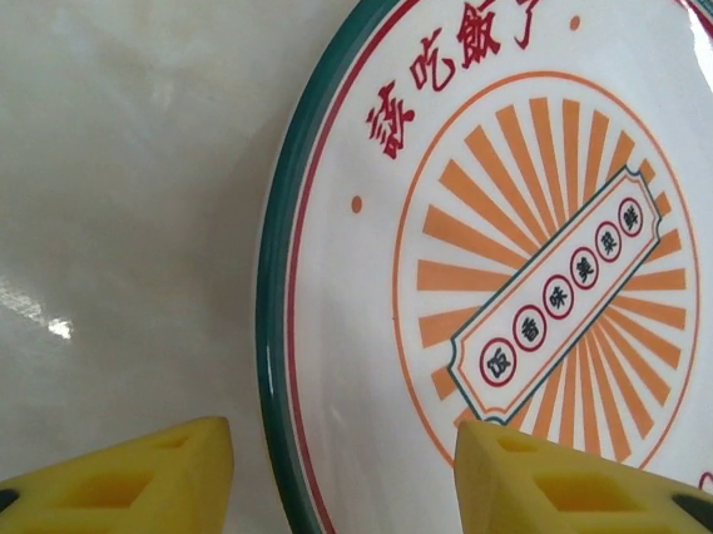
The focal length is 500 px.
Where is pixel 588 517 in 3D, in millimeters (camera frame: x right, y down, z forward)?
(28, 31, 61)

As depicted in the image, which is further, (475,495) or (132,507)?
(475,495)

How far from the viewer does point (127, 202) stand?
110 millimetres

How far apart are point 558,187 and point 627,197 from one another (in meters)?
0.032

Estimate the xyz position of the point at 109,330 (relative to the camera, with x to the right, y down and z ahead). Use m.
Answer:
(-0.055, 0.014, 0.107)

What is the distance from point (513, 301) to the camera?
146 mm

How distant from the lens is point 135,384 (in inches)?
4.29

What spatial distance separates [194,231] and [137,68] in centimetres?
4.0

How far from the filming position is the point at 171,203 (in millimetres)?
114

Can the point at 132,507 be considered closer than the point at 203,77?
Yes

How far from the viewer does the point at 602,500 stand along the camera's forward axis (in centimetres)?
7.2

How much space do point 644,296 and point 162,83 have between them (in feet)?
0.539

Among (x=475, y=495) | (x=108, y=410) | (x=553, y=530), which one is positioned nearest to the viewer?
(x=553, y=530)

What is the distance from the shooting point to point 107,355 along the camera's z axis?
107mm

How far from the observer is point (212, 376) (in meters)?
0.116

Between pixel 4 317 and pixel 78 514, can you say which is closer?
pixel 78 514

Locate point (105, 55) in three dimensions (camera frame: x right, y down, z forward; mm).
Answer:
(-57, -48, 109)

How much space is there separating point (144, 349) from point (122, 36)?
7.2cm

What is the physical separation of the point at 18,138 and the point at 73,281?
3.2 centimetres

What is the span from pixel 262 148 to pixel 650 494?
0.341 ft

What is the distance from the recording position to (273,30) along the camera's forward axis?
0.413ft

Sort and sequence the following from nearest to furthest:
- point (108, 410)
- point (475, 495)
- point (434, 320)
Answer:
point (475, 495)
point (108, 410)
point (434, 320)

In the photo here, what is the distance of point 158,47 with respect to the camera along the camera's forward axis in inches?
4.49
